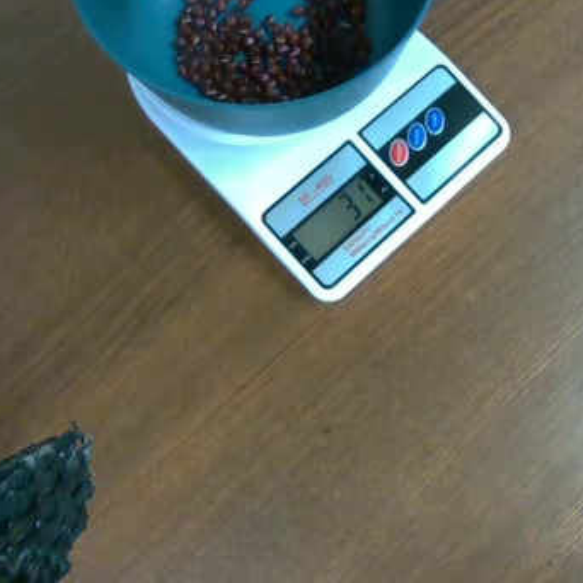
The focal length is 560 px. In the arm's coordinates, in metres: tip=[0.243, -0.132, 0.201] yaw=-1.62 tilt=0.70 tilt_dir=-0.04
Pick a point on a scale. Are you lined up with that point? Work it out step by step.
Scale: at (353, 208)
Spot straight below the gripper: (355, 432)
Offset right in the picture ≈ -0.002 m
Offset up in the picture ≈ 0.121 m
Picture right, in the arm's axes = (cos(yaw), sin(yaw)) = (cos(-1.62), sin(-1.62)) = (-0.049, -0.999)
Picture up, in the arm's axes = (-sin(yaw), cos(yaw)) = (0.999, -0.049)
Move = offset right × picture right + offset up × picture up = -0.002 × (-0.049, -0.999) + 0.121 × (0.999, -0.049) = (0.121, -0.004) m
Goal = tip + move = (0.243, -0.132) + (0.121, -0.004) = (0.364, -0.136) m
Length of the move = √(0.121² + (-0.004)²) = 0.121 m
Lined up (within 0.02 m)? 0.121 ≥ 0.02, so no
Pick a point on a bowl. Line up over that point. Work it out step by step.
Bowl: at (133, 31)
Spot straight below the gripper: (355, 432)
Offset right in the picture ≈ -0.113 m
Offset up in the picture ≈ 0.197 m
Picture right, in the arm's axes = (cos(yaw), sin(yaw)) = (cos(-1.62), sin(-1.62)) = (-0.049, -0.999)
Picture up, in the arm's axes = (-sin(yaw), cos(yaw)) = (0.999, -0.049)
Move = offset right × picture right + offset up × picture up = -0.113 × (-0.049, -0.999) + 0.197 × (0.999, -0.049) = (0.202, 0.103) m
Goal = tip + move = (0.243, -0.132) + (0.202, 0.103) = (0.445, -0.029) m
Length of the move = √(0.202² + 0.103²) = 0.227 m
Already lined up (within 0.02 m)? 0.227 ≥ 0.02, so no
